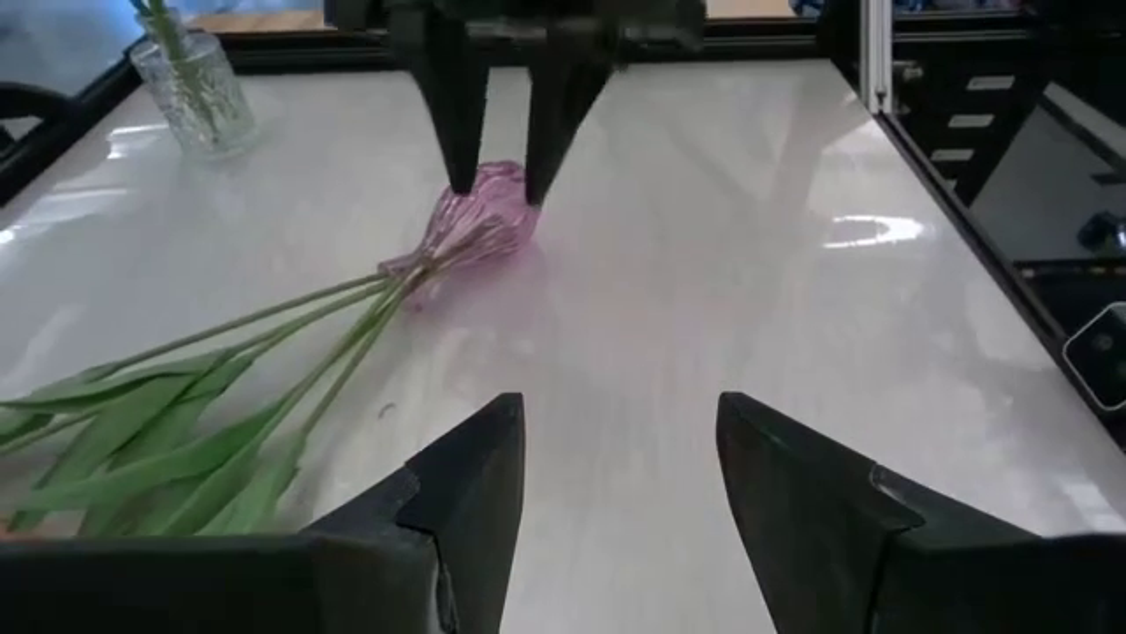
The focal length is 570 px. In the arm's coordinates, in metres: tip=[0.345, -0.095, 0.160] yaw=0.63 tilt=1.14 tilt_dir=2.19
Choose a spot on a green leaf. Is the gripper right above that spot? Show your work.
Green leaf: pixel (127, 414)
Spot straight below the gripper: below the image
Error right in the image ≈ -0.227 m
Error up in the image ≈ 0.103 m
Image right, in the arm's axes = (cos(yaw), sin(yaw)) = (cos(0.63), sin(0.63)) = (0.808, 0.589)
Image up, in the arm's axes = (-sin(yaw), cos(yaw)) = (-0.589, 0.808)
Move = error right × image right + error up × image up = -0.227 × (0.808, 0.589) + 0.103 × (-0.589, 0.808) = (-0.244, -0.050) m
New position = tip + move = (0.345, -0.095) + (-0.244, -0.050) = (0.101, -0.145) m
Distance to move = √((-0.244)² + (-0.050)²) = 0.249 m
Lined up (within 0.02 m)? 0.249 ≥ 0.02, so no
